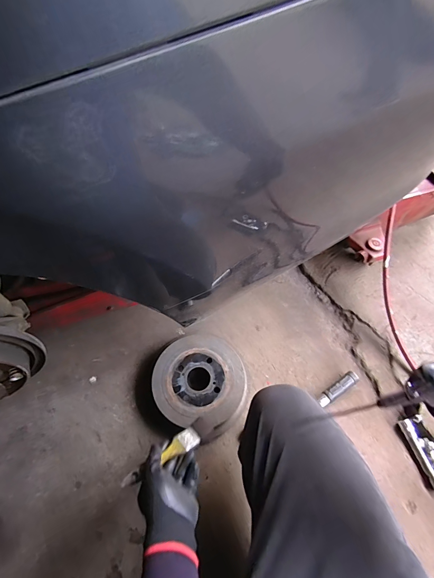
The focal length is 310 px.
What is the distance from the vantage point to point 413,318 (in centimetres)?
83.1

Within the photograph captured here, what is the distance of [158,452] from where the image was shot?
502mm

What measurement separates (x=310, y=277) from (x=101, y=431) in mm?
674

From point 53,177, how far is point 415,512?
2.951ft

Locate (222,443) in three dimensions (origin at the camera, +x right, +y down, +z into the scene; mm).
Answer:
(11, 352, 704)

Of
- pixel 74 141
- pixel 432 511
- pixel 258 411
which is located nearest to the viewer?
pixel 74 141

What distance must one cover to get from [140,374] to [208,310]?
240 mm

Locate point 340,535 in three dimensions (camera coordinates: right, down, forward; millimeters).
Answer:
(149, 298, 375)

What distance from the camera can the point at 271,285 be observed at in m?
0.887

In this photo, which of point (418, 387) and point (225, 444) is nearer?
point (418, 387)

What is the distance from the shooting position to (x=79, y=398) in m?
0.746

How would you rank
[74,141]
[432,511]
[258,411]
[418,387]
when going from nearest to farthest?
1. [418,387]
2. [74,141]
3. [258,411]
4. [432,511]

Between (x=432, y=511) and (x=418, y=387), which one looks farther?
(x=432, y=511)

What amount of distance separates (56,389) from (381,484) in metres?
0.769

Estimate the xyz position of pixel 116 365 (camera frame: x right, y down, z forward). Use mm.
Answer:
(-253, 192, 779)

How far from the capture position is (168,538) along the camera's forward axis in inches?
15.13

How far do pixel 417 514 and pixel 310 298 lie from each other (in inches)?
20.56

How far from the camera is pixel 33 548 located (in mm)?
611

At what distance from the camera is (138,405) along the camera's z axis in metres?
0.736

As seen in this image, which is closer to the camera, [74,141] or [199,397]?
[74,141]

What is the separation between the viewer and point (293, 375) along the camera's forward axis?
2.538ft

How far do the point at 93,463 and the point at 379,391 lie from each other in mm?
684

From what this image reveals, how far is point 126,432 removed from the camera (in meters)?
0.714
